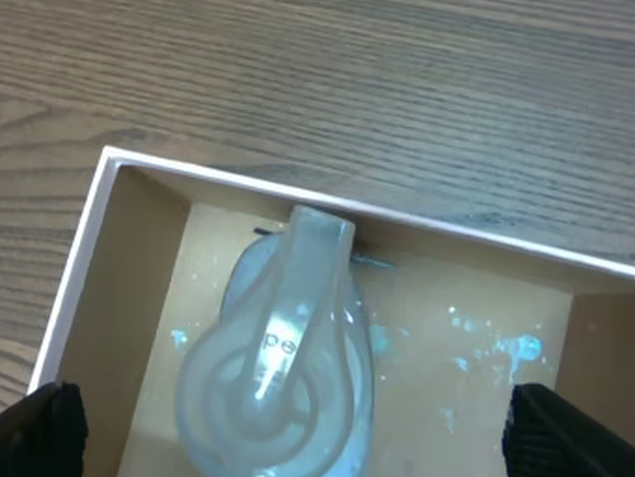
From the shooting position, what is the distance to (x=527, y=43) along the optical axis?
0.955 feet

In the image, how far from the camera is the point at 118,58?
30.5 centimetres

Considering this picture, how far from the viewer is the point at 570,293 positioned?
0.27 metres

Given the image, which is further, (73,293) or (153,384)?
(153,384)

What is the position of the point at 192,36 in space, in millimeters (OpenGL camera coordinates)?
(-65, 105, -304)

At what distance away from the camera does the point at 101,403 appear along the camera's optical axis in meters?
0.24

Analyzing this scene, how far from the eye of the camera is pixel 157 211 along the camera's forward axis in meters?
0.24

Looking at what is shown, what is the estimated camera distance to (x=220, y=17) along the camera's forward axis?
11.95 inches

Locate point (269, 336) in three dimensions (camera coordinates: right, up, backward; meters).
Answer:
(-0.013, -0.026, -0.163)

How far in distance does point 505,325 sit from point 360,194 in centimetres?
8.8

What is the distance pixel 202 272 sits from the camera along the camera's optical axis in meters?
0.29

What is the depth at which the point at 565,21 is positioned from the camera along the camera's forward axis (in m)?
0.29

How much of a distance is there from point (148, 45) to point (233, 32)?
0.05 m

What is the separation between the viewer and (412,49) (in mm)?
295

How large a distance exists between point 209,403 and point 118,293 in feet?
0.26

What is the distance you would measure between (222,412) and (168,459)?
136 mm

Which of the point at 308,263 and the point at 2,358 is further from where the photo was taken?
the point at 2,358

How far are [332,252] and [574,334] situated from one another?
13.8 centimetres

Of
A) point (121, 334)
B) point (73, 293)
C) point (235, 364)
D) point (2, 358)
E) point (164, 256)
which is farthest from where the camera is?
point (2, 358)

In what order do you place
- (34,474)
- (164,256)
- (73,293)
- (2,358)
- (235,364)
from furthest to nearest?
(2,358) → (164,256) → (73,293) → (235,364) → (34,474)

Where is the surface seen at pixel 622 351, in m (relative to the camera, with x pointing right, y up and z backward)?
(0.102, -0.037, -0.210)

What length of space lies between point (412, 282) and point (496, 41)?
124mm

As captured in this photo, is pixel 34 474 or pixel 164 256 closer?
pixel 34 474
